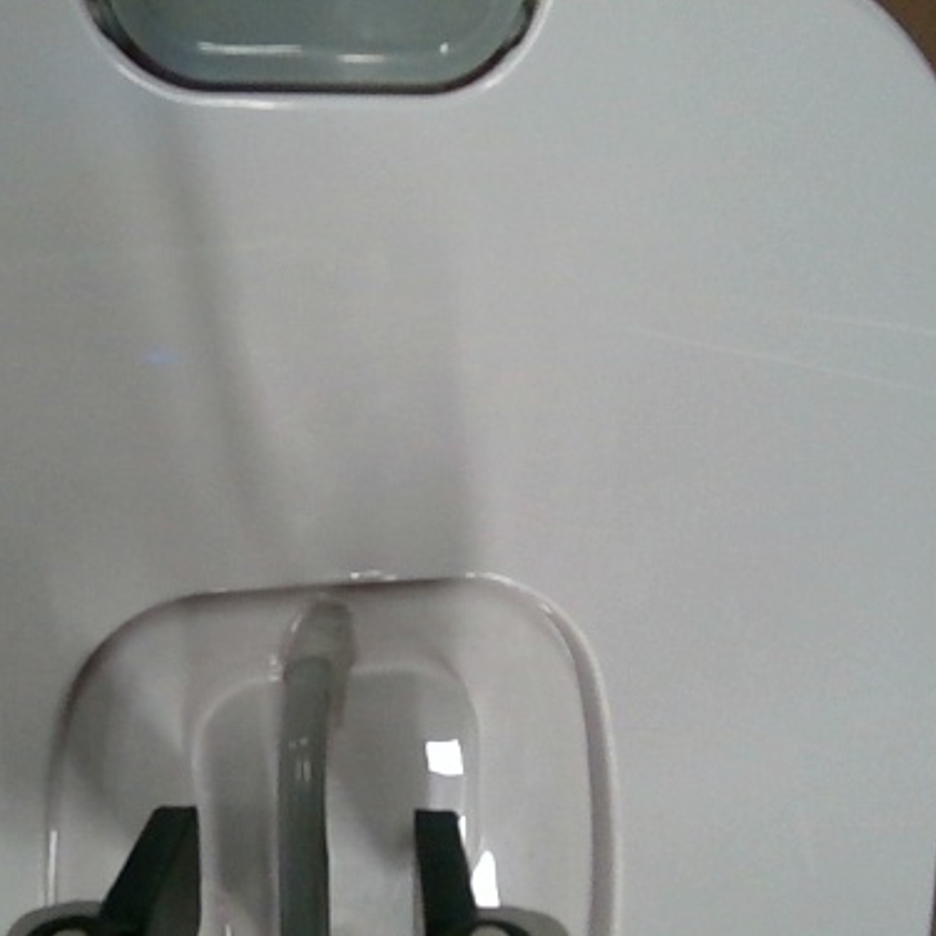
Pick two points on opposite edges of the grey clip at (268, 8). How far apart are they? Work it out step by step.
Real size ≈ 9.1 cm
Edges: (105, 8), (528, 8)
Apparent size = 528 − 105 = 423 px
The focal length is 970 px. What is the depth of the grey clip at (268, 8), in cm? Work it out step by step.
Depth = focal length × real size / apparent size = 970 × 9.1 / 423 = 20.9 cm
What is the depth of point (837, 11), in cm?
22.5
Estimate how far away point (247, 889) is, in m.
0.225
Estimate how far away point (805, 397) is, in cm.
24.1
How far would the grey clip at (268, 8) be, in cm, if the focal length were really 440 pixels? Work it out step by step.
Depth = focal length × real size / apparent size = 440 × 9.1 / 423 = 9.5 cm
